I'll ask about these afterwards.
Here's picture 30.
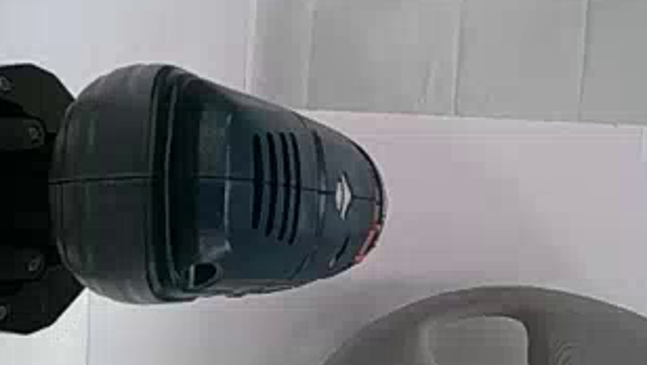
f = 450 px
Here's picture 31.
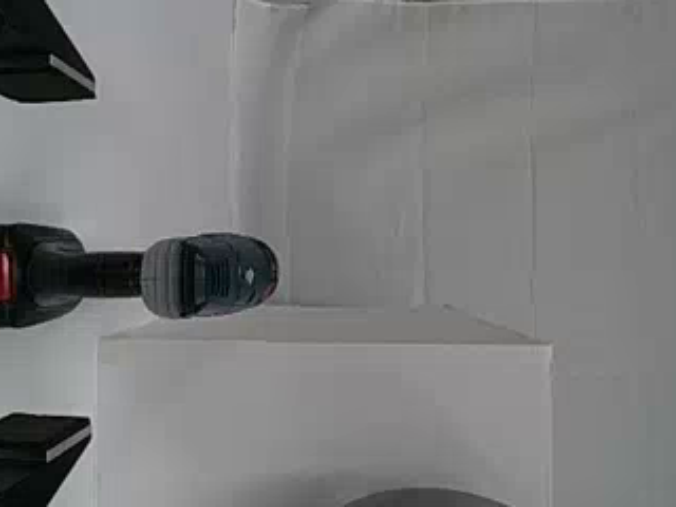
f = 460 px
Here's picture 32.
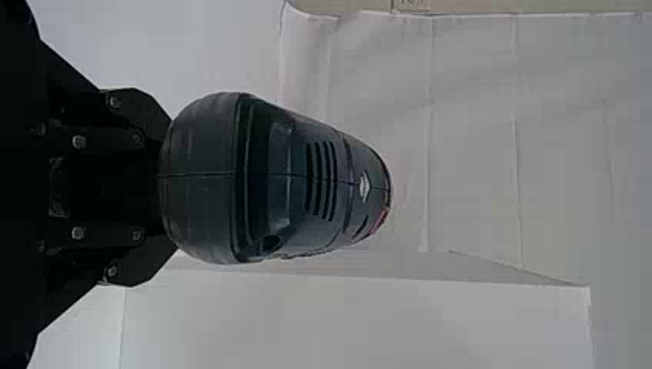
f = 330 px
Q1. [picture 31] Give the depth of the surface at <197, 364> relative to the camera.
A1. Its depth is about 401 millimetres.

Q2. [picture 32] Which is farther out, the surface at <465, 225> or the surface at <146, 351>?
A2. It would be the surface at <465, 225>.

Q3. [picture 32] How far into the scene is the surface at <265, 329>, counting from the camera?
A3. Roughly 289 millimetres from the viewpoint.

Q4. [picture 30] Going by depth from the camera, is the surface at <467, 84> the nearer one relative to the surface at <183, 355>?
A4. No.

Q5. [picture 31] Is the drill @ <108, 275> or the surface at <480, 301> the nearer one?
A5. It's the drill @ <108, 275>.

